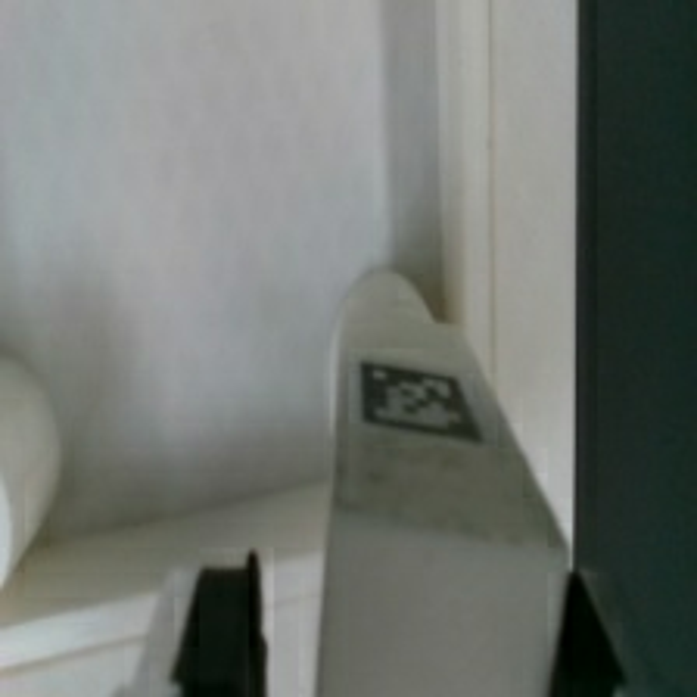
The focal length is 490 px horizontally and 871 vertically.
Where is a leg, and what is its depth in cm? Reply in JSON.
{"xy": [430, 483], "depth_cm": 6.6}
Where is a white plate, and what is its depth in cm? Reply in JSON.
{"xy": [23, 458], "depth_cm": 13.0}
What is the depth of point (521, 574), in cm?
6.0
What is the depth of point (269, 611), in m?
0.131
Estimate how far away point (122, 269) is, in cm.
14.0
